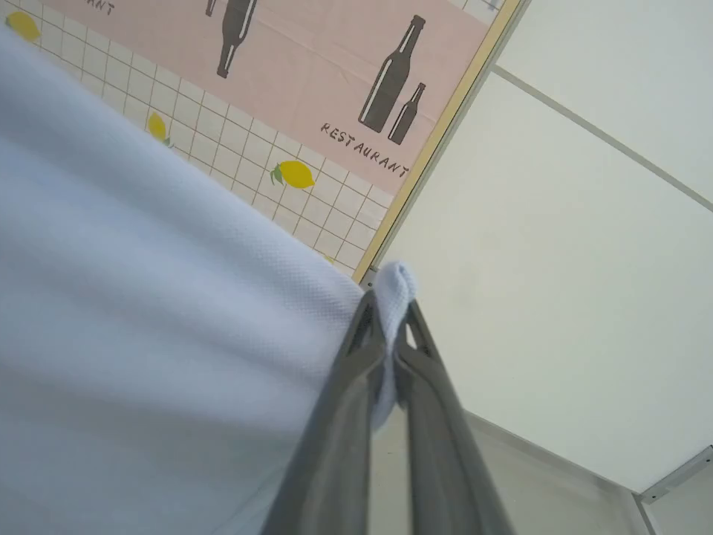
The distance between the lens and pixel x=502, y=141 is 29 inches.
In terms of distance to the camera, between pixel x=440, y=251 and pixel x=220, y=128 the larger belongs to pixel x=440, y=251.
From where the picture was taken, pixel x=705, y=449 is about 39 inches away.
Pixel x=502, y=141 and pixel x=245, y=27 are 21 inches apart.
The Euclidean distance from pixel x=705, y=449 to pixel x=220, y=128 measures 61 inches.
The range from the camera to pixel x=639, y=232 is 31 inches.
Between pixel x=245, y=27 and pixel x=532, y=228, the one that lies farther from the camera is pixel x=532, y=228.
From pixel x=532, y=228 to pixel x=639, y=232 it is 9 inches.
